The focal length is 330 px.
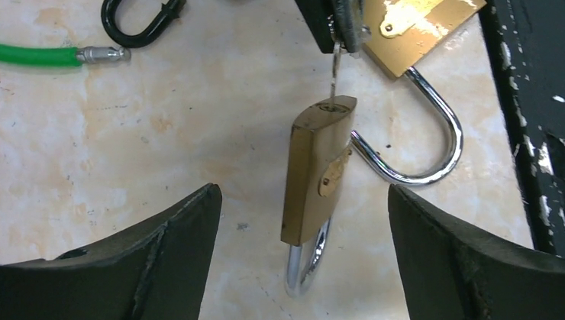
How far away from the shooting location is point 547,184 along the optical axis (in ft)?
0.580

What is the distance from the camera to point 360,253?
194 millimetres

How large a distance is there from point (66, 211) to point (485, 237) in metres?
0.242

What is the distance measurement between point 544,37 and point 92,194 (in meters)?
0.296

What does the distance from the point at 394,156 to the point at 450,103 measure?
0.046m

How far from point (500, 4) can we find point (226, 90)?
0.573 feet

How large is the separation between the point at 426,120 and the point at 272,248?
0.121 metres

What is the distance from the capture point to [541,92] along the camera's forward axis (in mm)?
179

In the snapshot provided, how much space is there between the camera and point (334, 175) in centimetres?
14.3

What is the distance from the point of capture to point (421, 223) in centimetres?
10.3

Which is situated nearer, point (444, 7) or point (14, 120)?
point (444, 7)

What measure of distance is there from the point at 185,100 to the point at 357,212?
0.425 feet

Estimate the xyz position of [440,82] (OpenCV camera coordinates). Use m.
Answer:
(0.095, -0.047, 0.190)

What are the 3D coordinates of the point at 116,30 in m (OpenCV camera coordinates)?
(-0.108, -0.084, 0.218)

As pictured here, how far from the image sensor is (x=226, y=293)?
0.206 meters

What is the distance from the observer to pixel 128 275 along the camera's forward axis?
7.3 cm

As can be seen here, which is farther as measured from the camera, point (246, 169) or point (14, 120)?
point (14, 120)

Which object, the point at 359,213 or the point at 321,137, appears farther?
the point at 359,213

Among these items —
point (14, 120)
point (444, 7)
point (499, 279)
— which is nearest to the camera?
point (499, 279)

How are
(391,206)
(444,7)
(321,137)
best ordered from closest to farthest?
(321,137) < (391,206) < (444,7)

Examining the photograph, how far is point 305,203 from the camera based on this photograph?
4.89 inches

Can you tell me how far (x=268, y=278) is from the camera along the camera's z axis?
0.663ft

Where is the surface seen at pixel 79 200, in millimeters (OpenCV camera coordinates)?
(-133, 26, 224)
